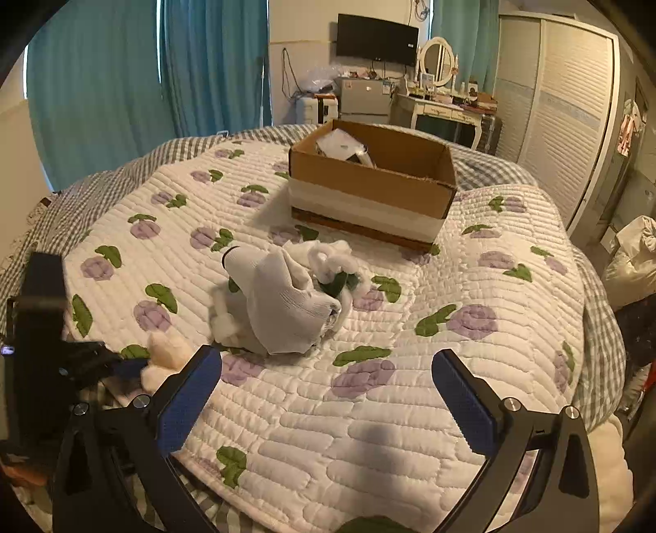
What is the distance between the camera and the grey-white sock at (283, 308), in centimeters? Depth: 19.0 cm.
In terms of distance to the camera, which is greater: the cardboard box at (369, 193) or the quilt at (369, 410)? The cardboard box, I'd say.
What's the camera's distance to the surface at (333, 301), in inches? Close to 7.8 in.
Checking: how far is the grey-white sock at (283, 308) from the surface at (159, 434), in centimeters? Looks like 14.2 cm.
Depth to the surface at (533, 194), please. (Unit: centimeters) It's about 33.5 cm away.
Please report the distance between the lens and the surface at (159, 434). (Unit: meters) Around 0.051 m.
